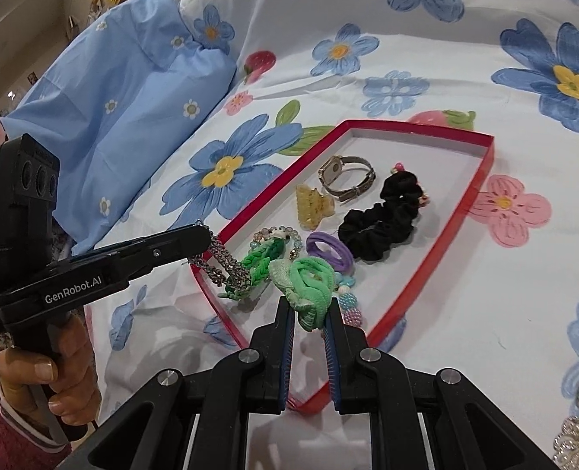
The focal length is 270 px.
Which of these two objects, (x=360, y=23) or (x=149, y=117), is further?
(x=149, y=117)

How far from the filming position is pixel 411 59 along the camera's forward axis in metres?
0.333

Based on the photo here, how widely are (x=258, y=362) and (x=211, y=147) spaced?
50.7 centimetres

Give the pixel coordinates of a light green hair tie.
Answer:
(309, 281)

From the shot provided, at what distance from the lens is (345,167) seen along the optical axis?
0.308m

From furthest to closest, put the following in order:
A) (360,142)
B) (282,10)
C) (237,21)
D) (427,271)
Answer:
(237,21), (282,10), (360,142), (427,271)

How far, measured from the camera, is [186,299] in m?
0.270

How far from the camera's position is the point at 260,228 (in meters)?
0.308

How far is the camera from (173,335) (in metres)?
0.207

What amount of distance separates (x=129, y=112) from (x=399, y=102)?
658 millimetres

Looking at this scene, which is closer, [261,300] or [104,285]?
[104,285]

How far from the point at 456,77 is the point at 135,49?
863mm

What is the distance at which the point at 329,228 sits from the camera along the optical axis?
0.852ft

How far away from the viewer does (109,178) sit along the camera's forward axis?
0.516 m

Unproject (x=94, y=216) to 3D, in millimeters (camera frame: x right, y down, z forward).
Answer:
(-484, -47, 529)

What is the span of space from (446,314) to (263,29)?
64.7 centimetres

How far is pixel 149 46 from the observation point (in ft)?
1.915

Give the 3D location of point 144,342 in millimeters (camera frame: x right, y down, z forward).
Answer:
(-135, 98, 206)
